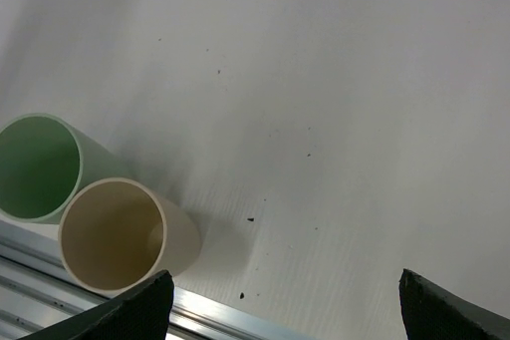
Relative to the gripper, how far over to the left or right is the beige cup @ (122, 233)? Round it.
left by 14 centimeters
Determine whether the larger mint-green cup @ (39, 162) is within 40 centimeters of the end-effector fingertips. True or false?
true
How deep is the beige cup @ (122, 233) relative to the fingertips, in the gripper's pointing direction? Round it.
12 centimeters
